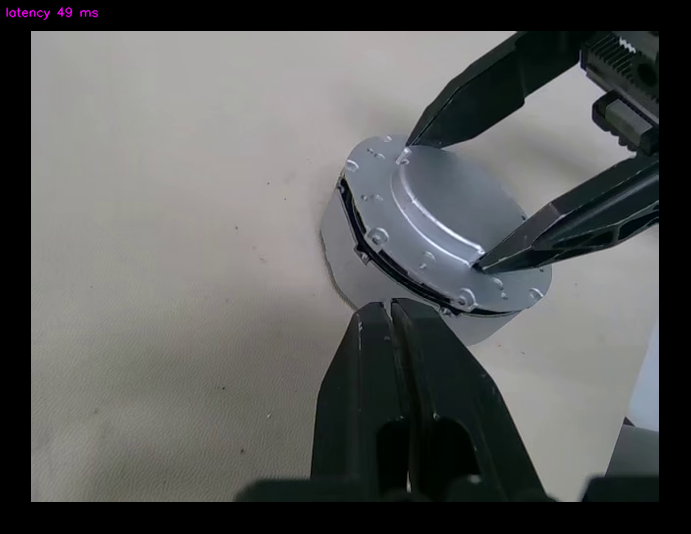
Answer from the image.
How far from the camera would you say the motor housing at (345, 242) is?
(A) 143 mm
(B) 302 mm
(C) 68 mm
A

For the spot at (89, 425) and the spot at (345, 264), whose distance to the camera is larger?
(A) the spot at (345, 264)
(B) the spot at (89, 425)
A

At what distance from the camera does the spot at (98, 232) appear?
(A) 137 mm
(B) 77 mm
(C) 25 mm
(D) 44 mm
A

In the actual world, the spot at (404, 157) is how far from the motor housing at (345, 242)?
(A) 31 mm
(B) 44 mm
B

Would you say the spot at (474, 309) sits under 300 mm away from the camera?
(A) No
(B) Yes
B

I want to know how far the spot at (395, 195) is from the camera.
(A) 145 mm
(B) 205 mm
A

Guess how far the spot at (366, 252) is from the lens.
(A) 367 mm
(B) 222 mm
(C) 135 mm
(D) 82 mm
C

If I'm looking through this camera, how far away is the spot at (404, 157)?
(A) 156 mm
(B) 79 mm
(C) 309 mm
A

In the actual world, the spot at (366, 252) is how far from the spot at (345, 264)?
14 mm.

